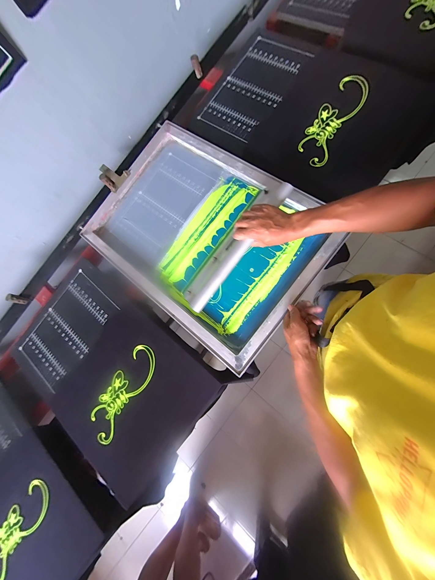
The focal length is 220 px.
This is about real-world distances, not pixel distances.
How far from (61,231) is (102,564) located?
71.28 inches

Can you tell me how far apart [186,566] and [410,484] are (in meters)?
1.37

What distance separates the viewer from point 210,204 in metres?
0.63

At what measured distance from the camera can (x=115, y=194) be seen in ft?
2.29

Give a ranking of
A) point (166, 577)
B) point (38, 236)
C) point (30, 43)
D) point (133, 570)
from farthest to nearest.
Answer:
point (133, 570), point (166, 577), point (38, 236), point (30, 43)

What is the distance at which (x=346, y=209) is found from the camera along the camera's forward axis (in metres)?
0.39

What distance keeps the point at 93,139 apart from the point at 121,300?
0.53 metres

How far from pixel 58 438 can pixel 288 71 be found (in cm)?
127.9

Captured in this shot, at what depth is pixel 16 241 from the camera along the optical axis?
0.70 metres

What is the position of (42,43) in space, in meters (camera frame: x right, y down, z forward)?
(-0.420, -0.592, 0.525)

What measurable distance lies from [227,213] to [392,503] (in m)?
0.61

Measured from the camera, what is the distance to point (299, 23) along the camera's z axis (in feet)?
2.22

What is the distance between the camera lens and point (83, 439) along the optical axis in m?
0.60

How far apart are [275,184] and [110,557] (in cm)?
203.9

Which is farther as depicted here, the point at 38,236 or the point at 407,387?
the point at 38,236

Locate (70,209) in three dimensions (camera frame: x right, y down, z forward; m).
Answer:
(-0.499, -0.273, 0.741)

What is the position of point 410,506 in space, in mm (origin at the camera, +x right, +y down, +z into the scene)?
(163, 183, 185)

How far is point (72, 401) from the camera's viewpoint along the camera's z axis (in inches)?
24.64

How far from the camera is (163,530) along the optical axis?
1329mm

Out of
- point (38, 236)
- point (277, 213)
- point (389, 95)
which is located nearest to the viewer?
point (277, 213)

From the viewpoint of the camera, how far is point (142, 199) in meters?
0.69

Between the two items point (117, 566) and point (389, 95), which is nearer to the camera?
point (389, 95)
